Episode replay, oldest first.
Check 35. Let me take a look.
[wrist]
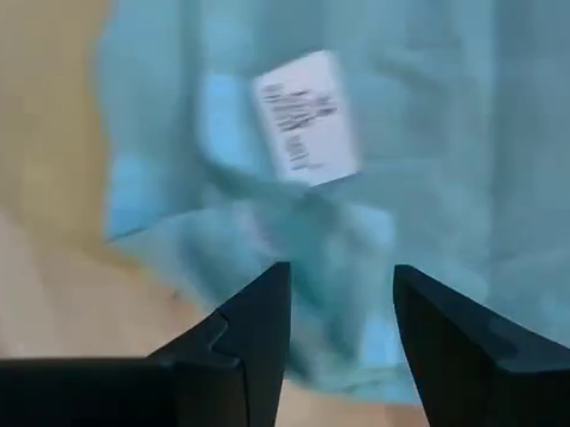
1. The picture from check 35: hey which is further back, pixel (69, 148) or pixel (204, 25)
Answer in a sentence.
It's pixel (69, 148).
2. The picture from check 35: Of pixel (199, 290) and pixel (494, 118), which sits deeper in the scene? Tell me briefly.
Pixel (199, 290).
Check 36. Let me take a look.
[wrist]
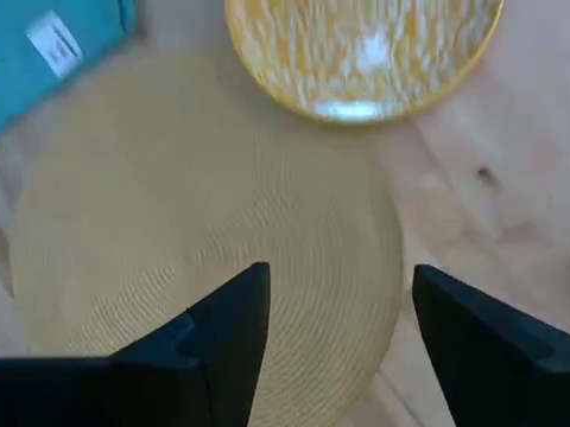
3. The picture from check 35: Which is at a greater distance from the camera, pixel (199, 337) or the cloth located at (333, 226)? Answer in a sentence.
The more distant is the cloth located at (333, 226).
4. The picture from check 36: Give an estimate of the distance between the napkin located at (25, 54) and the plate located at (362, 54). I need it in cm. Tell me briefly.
Approximately 32 cm.
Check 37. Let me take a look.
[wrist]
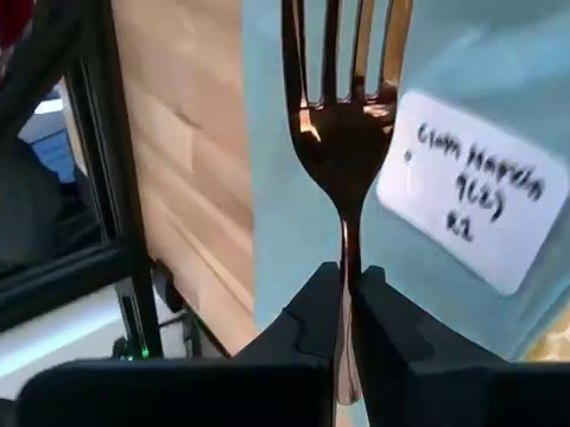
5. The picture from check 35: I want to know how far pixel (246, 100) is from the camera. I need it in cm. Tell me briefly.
17 cm from the camera.
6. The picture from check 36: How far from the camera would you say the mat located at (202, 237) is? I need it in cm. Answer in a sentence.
The camera is 34 cm from the mat located at (202, 237).
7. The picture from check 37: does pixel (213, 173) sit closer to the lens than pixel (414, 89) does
Nope.
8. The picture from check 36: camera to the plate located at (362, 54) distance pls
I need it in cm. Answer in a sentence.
The camera is 31 cm from the plate located at (362, 54).
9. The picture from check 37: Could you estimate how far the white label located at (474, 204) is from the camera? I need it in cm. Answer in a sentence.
The depth is 10 cm.
